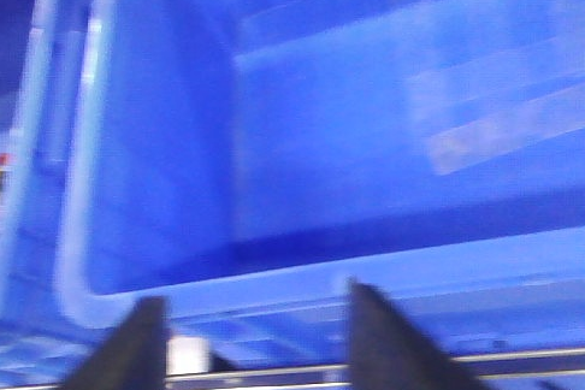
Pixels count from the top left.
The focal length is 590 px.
With respect to the fingers, the large empty blue box at (368, 102) is located on the right.
The approach depth from the fingertips to the large empty blue box at (368, 102) is about 0.326 m.
